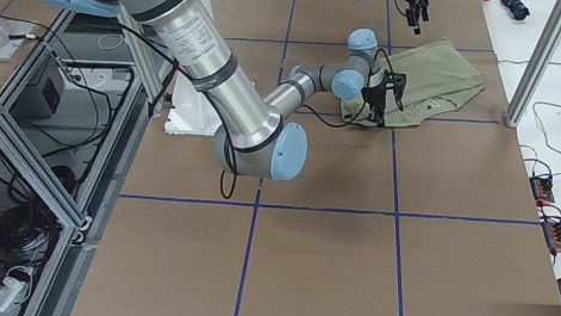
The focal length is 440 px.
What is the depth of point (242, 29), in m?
1.769
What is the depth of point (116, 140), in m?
2.443
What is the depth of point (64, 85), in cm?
260.8
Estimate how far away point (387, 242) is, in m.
1.190
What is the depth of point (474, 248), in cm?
117.9
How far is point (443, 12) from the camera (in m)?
1.855
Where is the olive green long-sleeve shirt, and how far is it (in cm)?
(422, 82), 156.5 cm
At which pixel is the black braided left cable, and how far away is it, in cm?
(373, 68), 118.1 cm
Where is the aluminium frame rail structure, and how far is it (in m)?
(24, 173), 1.756 m
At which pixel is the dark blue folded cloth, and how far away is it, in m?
(513, 2), 2.022 m
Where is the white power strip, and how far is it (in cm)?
(4, 297), 185.6 cm
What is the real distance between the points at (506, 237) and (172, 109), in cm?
111.4
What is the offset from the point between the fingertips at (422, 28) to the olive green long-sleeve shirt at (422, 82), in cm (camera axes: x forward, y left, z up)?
-3.1, 0.8, -20.8
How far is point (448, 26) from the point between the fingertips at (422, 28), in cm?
25.9
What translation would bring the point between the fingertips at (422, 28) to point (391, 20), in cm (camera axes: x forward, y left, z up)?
21.7, 7.5, 12.4
